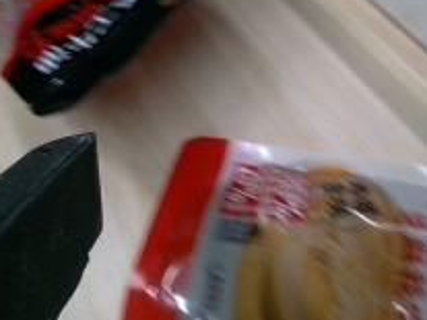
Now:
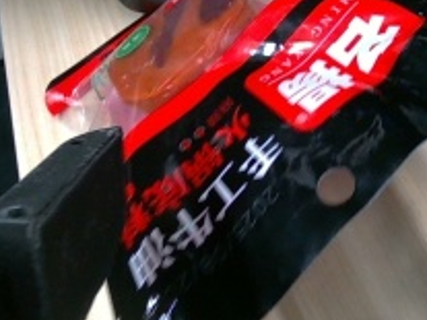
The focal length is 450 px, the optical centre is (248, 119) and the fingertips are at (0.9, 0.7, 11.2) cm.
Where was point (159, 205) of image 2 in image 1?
[54, 34]
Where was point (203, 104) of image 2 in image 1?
out of view
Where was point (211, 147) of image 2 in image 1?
[90, 3]
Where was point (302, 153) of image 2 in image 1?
out of view
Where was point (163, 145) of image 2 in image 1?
[57, 10]
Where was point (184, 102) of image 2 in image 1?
out of view
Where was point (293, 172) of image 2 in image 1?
[149, 0]
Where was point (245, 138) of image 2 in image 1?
out of view
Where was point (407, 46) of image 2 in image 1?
out of view
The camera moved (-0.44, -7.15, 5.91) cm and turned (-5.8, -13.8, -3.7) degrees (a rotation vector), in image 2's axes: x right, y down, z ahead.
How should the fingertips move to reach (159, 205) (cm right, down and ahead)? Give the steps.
In image 1: (54, 34)
Lens distortion: small
With the camera's turn undone = (54, 34) rotated by (5.8, 13.8, 3.7) degrees = (176, -15)
Shift in y = -15 - 205 = -220 px
Pixels from centre = -15 - 119 = -134 px
Depth = (focal length × move down - pixels from centre × move ahead) / shift = (450 × (-7.15) - (-134) × 5.91) / (-220) = (-3217.5 - (-791.94)) / (-220) = -2425.56 / (-220) = 11.0 cm
Right of the camera = (x - centre x) × depth / focal length = (159 - 248) × 11.0 / 450 = -2.2 cm
Down from the camera = (y - centre y) × depth / focal length = (205 - 119) × 11.0 / 450 = 2.1 cm
Offset = (right, down, depth) - fingertips = (-2.2, 2.1, 11.0) - (0.9, 0.7, 11.2) = (-3.1, 1.4, -0.2) cm
Between the fingers? maybe
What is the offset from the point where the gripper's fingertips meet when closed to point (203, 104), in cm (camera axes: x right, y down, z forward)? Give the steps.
In image 1: out of view, so can't triangulate
Depth ≈ 12.2 cm
Right of the camera = (x - centre x) × depth / focal length = (203 - 248) × 12.2 / 450 = -1.2 cm
Down from the camera = (y - centre y) × depth / focal length = (104 - 119) × 12.2 / 450 = -0.4 cm
Offset = (right, down, depth) - fingertips = (-1.2, -0.4, 12.2) - (0.9, 0.7, 11.2) = (-2.1, -1.1, 1.0) cm
Between the fingers? maybe
